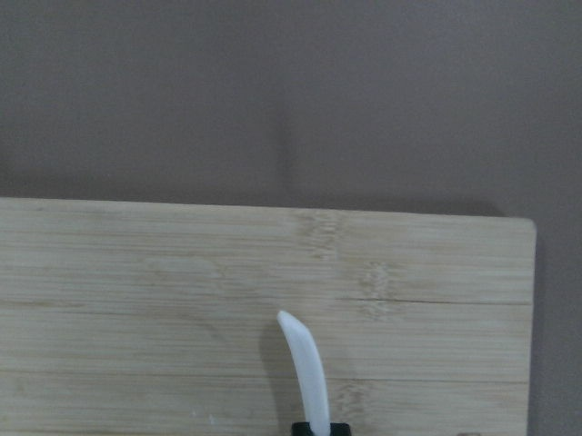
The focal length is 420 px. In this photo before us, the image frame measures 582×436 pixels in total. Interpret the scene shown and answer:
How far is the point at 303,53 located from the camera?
175 millimetres

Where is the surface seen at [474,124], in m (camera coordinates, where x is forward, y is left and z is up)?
(0.179, -0.077, 0.040)

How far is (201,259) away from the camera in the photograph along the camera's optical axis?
0.159m

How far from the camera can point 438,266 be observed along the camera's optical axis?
0.164 m

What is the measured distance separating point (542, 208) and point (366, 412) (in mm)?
112

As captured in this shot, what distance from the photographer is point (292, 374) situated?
16.1cm

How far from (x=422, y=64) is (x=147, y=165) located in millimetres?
121

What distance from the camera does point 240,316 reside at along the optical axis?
0.525 feet

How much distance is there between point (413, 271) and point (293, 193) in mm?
57

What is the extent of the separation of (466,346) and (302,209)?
83 millimetres

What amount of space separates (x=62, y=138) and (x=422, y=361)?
0.167 metres

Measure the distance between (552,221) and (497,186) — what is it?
2.8cm

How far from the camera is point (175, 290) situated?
159mm

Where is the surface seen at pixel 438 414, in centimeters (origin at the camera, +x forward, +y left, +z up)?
(16.4, -5.7, -7.5)

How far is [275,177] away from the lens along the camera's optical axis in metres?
0.174

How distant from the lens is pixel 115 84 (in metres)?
0.171

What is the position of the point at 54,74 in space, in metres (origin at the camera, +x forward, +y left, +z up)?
(0.170, 0.095, 0.059)

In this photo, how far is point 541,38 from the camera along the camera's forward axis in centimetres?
18.1
